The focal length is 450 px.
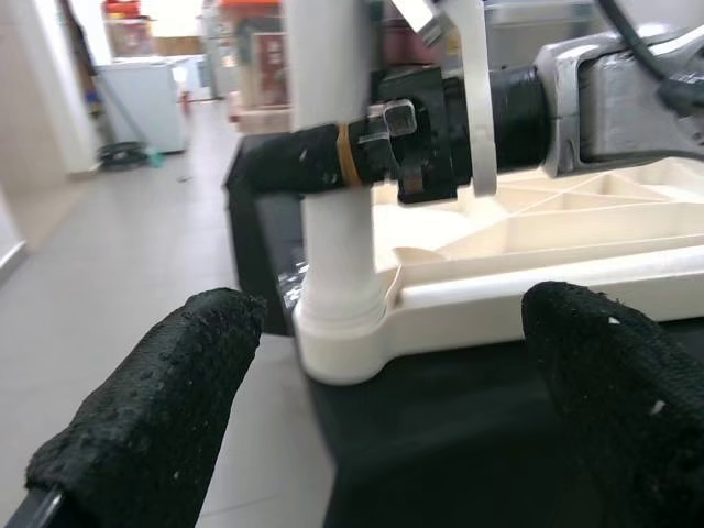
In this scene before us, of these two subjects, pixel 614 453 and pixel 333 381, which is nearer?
pixel 614 453

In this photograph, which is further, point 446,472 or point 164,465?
point 446,472

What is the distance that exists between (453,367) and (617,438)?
20.4cm

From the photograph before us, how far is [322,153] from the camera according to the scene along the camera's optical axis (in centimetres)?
21.0

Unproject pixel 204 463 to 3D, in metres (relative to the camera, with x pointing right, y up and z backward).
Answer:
(-0.024, -0.031, -0.073)

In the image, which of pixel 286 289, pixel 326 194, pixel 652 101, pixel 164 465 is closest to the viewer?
pixel 164 465

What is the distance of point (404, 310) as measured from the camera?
27.2cm

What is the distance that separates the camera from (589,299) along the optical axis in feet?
0.280

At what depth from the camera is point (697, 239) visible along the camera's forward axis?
310 millimetres

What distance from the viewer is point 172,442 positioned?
6.3 cm

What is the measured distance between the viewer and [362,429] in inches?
9.11

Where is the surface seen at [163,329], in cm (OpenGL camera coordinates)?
(-3.2, -1.0, -7.6)

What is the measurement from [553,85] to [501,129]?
2.7cm

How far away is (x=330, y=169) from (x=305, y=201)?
39 mm

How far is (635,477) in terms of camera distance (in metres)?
0.063

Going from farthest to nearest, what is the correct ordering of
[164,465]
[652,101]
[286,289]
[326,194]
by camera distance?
[286,289], [326,194], [652,101], [164,465]

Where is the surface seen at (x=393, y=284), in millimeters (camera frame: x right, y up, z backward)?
(27, -8, -286)

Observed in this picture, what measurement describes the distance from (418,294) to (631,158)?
13.6 cm

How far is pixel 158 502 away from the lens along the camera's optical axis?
61 mm

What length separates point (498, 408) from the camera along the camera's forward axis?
238 millimetres

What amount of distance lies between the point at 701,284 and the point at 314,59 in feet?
0.906

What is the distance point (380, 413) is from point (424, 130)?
14.7 centimetres

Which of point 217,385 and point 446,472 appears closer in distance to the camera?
point 217,385
